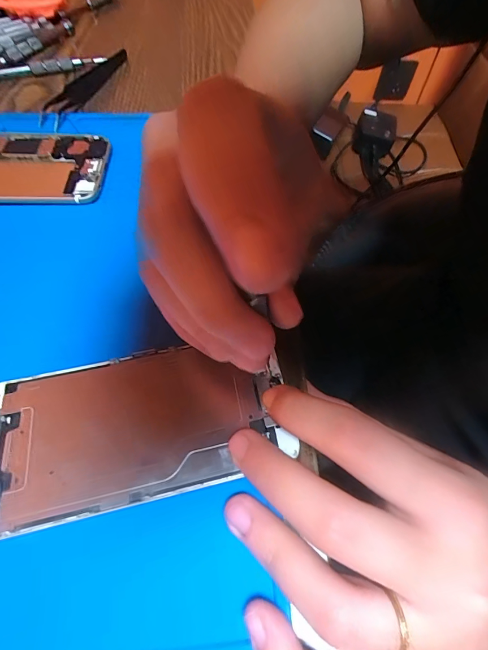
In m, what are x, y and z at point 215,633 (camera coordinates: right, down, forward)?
(-0.009, 0.107, 0.129)

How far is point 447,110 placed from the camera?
0.73 m

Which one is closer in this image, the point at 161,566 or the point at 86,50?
the point at 161,566

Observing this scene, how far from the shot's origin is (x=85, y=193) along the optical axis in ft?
0.74

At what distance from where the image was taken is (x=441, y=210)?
1.498 ft

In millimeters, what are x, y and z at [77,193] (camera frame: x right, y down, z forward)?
(-105, -86, 227)

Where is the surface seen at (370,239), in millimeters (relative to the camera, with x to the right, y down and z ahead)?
(191, -129, 503)

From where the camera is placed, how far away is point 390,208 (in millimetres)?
498

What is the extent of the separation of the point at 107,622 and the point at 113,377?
0.09 m

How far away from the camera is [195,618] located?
13.2 centimetres

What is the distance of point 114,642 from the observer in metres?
0.13

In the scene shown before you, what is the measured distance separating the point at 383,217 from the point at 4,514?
0.52m

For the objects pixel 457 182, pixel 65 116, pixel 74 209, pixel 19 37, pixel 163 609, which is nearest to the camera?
pixel 163 609

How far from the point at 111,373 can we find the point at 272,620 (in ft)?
0.38

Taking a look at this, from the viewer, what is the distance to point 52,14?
1.132ft

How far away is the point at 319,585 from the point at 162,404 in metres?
0.09

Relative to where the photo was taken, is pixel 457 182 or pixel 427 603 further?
pixel 457 182

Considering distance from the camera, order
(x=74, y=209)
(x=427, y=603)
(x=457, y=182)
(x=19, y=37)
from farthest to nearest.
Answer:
(x=457, y=182) > (x=19, y=37) > (x=74, y=209) > (x=427, y=603)

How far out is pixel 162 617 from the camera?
132 mm

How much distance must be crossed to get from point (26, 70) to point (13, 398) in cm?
29.5

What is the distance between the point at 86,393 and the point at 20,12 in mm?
411

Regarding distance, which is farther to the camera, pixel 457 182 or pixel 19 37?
pixel 457 182

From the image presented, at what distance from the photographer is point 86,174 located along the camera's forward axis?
0.780ft
